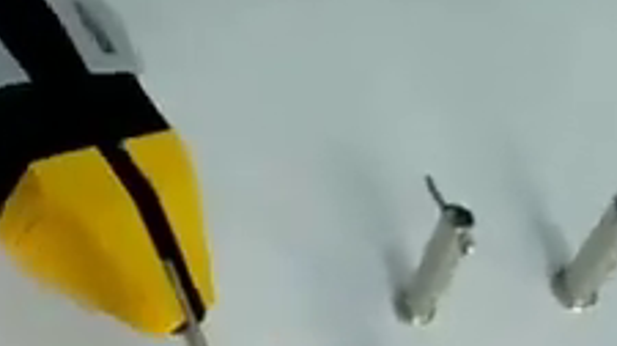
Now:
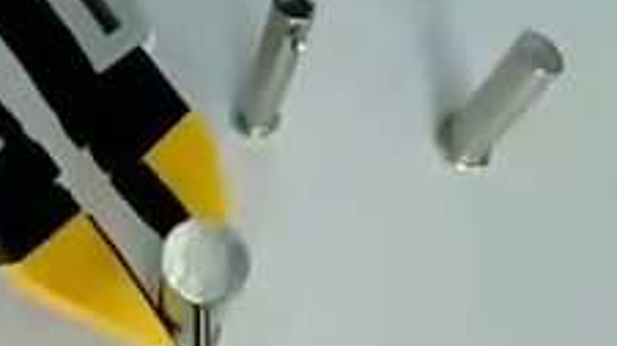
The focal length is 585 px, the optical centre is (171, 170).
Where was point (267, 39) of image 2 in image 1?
[432, 248]
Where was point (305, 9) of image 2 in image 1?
[467, 218]
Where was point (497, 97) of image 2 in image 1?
[599, 248]
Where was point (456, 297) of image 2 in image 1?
out of view
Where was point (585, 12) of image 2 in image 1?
out of view
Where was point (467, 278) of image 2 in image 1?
out of view
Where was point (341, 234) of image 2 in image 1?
out of view
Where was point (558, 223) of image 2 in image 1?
out of view
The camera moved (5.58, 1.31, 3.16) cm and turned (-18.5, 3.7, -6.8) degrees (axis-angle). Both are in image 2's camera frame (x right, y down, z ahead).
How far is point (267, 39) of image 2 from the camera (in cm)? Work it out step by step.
Match in image 1: (432, 248)
Lens distortion: too large to triangulate
Estimated depth ≈ 17.7 cm
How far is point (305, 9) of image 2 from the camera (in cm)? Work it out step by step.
Match in image 1: (467, 218)
Lens distortion: too large to triangulate
Estimated depth ≈ 16.4 cm
